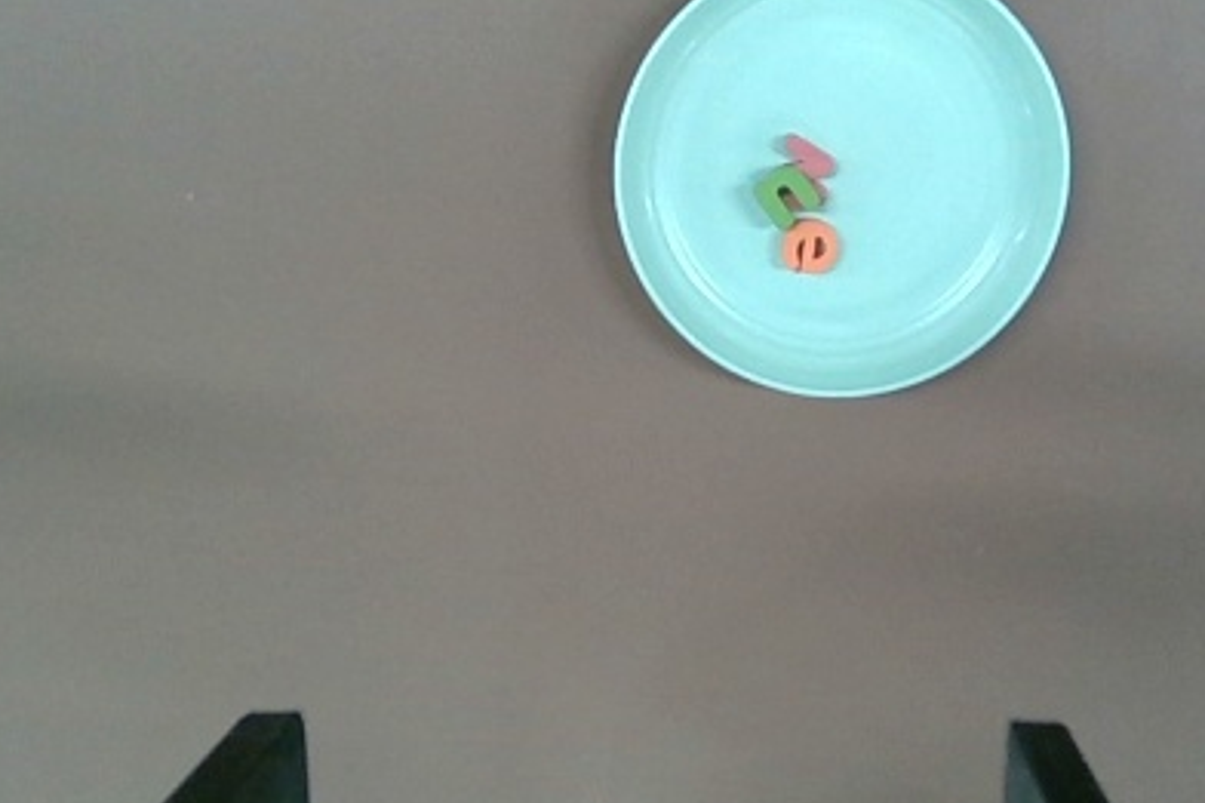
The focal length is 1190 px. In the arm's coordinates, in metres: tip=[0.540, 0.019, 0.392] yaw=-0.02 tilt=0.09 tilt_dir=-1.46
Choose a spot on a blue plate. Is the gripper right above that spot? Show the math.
Blue plate: pixel (865, 47)
Where the gripper would land: (702, 273)
Error right in the picture ~ 0.073 m
Error up in the picture ~ 0.099 m
Picture right, in the arm's axes = (cos(yaw), sin(yaw)) = (cos(-0.02), sin(-0.02)) = (1.000, -0.020)
Picture up, in the arm's axes = (-sin(yaw), cos(yaw)) = (0.020, 1.000)
Move = error right * picture right + error up * picture up = 0.073 * (1.000, -0.020) + 0.099 * (0.020, 1.000) = (0.075, 0.098) m
Target = tip + move = (0.540, 0.019) + (0.075, 0.098) = (0.615, 0.117) m
Length of the move = sqrt(0.075**2 + 0.098**2) = 0.123 m
Lined up (within 0.02 m)? 0.123 >= 0.02, so no
